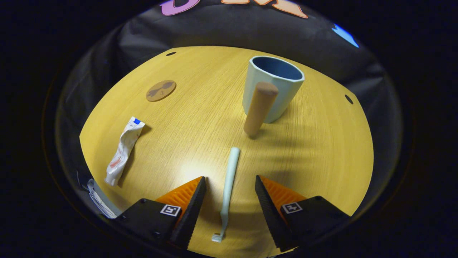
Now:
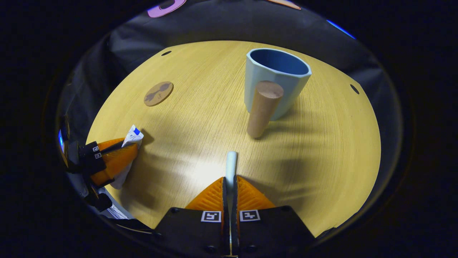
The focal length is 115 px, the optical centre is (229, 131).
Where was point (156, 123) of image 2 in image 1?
[156, 118]
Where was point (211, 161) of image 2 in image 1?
[207, 156]
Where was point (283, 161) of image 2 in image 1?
[276, 160]
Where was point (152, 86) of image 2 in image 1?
[156, 83]
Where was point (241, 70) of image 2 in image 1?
[242, 75]
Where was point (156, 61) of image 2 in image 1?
[161, 60]
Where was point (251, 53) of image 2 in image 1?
[253, 59]
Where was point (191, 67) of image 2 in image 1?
[195, 69]
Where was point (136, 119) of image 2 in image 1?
[136, 112]
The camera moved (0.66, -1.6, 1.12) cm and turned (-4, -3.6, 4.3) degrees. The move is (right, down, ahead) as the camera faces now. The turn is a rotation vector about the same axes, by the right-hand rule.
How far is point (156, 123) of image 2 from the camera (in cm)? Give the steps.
In image 1: (156, 118)
Lens distortion: too large to triangulate
Estimated depth: about 19.3 cm
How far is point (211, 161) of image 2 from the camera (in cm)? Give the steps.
In image 1: (207, 156)
Lens distortion: too large to triangulate
Estimated depth: about 15.8 cm
